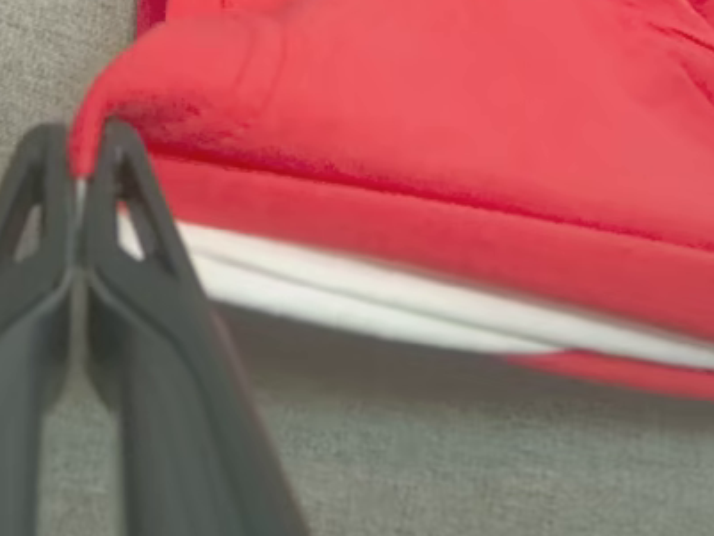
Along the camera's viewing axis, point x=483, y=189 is 200 millimeters out.
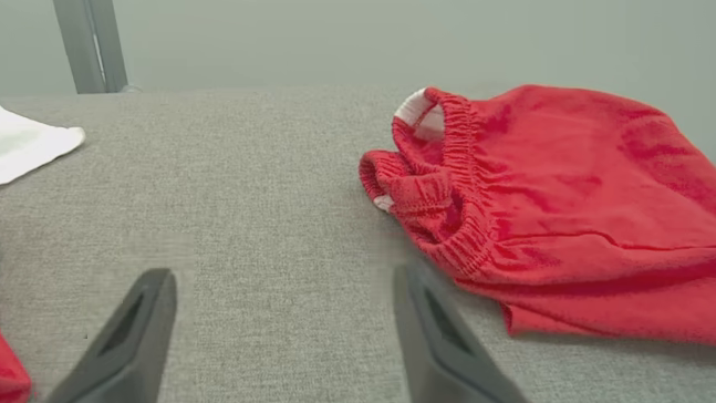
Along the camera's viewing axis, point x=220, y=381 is 205 millimeters out.
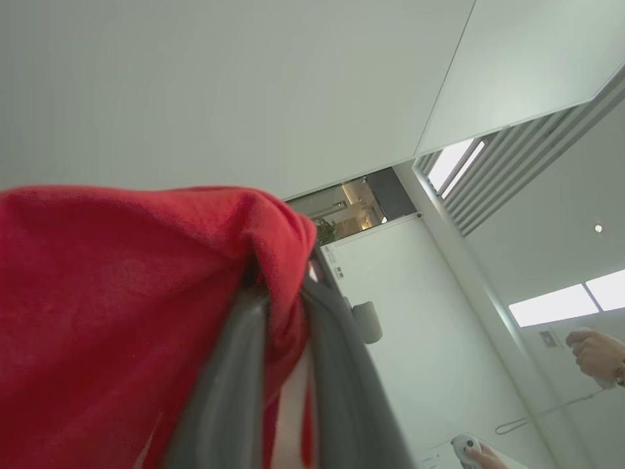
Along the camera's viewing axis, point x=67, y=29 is 433 millimeters out.
